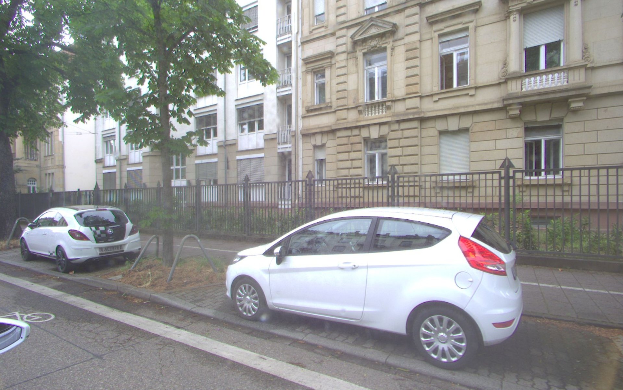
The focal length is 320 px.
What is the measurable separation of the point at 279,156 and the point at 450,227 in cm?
1504

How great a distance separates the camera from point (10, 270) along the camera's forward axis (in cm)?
751

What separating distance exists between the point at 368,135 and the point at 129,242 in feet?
34.5

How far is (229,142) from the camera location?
19419 millimetres

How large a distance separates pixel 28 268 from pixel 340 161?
1180cm

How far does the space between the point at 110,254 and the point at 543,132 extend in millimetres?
14341

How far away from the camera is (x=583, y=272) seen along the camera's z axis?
6.11 meters

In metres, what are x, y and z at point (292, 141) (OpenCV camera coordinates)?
(-1.04, -3.05, 17.06)

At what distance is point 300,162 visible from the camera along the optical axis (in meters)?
16.9

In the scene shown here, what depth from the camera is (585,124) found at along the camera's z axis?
10.8 metres

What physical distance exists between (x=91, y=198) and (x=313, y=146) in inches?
475

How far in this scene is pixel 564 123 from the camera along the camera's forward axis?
11.1 m

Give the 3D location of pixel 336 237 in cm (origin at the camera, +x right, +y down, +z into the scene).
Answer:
(40, 57, 519)

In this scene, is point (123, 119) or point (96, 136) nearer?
point (123, 119)

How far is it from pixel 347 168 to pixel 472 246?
1231 centimetres

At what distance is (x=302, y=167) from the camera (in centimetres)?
1681

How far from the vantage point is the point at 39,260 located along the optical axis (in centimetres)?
864

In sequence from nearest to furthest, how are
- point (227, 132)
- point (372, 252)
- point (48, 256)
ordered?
point (372, 252), point (48, 256), point (227, 132)

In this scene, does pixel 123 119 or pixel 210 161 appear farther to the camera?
pixel 210 161

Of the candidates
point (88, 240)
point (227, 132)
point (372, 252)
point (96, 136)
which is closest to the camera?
point (372, 252)

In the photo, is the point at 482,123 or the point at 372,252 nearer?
the point at 372,252

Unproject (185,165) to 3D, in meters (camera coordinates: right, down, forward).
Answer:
(-9.80, -2.65, 24.71)

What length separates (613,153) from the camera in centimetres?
1040
